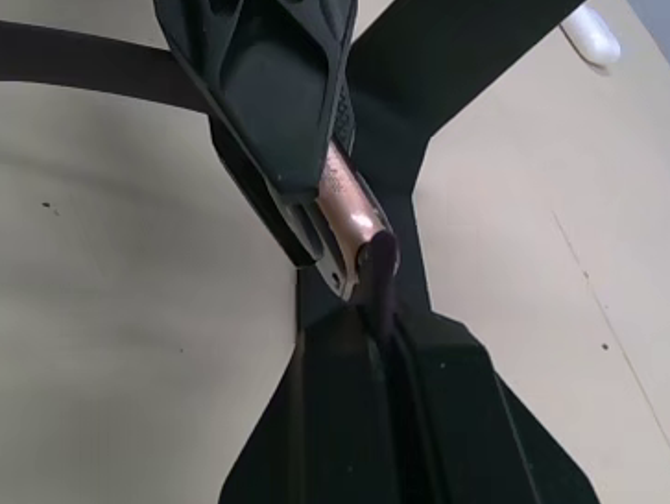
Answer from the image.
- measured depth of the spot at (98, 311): 6.8 inches
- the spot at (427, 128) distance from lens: 11.0 inches
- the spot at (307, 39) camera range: 3.6 inches
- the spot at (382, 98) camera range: 10.5 inches
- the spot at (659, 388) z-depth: 13.4 inches
